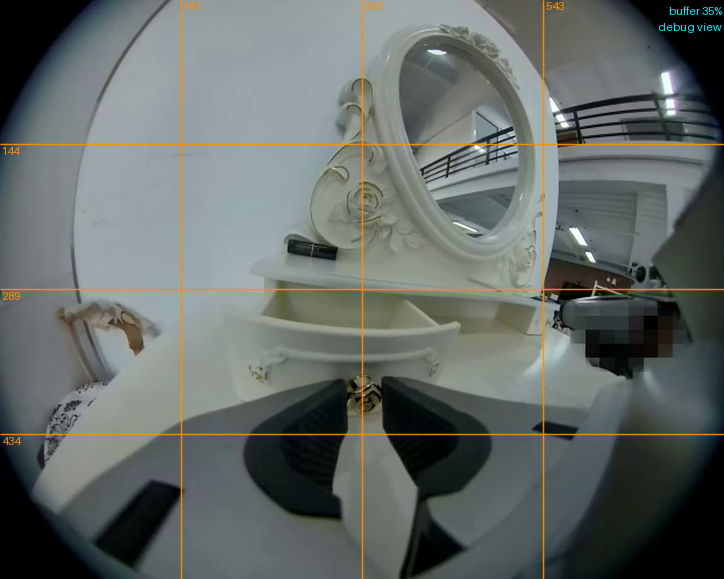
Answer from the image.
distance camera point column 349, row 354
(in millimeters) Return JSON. {"answer_mm": 103}
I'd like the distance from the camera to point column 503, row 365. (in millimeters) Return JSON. {"answer_mm": 221}
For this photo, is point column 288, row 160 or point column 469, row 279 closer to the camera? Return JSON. {"answer": "point column 288, row 160"}
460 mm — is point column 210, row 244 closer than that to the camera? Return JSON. {"answer": true}
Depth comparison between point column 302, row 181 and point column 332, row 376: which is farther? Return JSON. {"answer": "point column 302, row 181"}
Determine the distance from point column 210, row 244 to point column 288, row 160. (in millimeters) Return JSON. {"answer_mm": 188}
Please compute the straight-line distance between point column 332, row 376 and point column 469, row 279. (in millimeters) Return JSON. {"answer_mm": 381}
